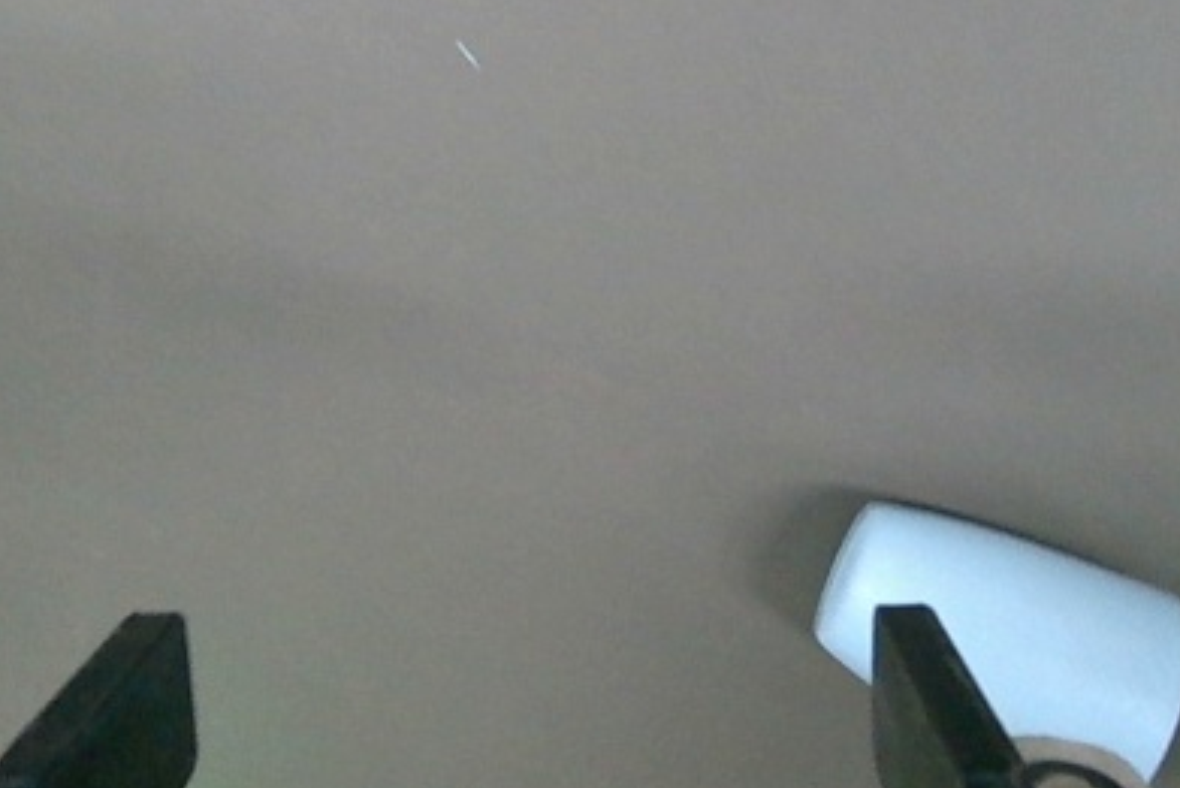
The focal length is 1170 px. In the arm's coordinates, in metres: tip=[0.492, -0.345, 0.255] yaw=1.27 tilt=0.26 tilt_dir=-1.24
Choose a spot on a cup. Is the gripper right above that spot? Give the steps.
Cup: pixel (1027, 608)
Spot straight below the gripper: (734, 244)
Offset right in the picture ≈ 0.100 m
Offset up in the picture ≈ -0.105 m
Picture right, in the arm's axes = (cos(yaw), sin(yaw)) = (cos(1.27), sin(1.27)) = (0.296, 0.955)
Picture up, in the arm's axes = (-sin(yaw), cos(yaw)) = (-0.955, 0.296)
Move = offset right · picture right + offset up · picture up = 0.100 · (0.296, 0.955) + (-0.105) · (-0.955, 0.296) = (0.130, 0.064) m
New position = tip + move = (0.492, -0.345) + (0.130, 0.064) = (0.622, -0.281) m
Length of the move = √(0.130² + 0.064²) = 0.145 m
Lined up (within 0.02 m)? 0.145 ≥ 0.02, so no
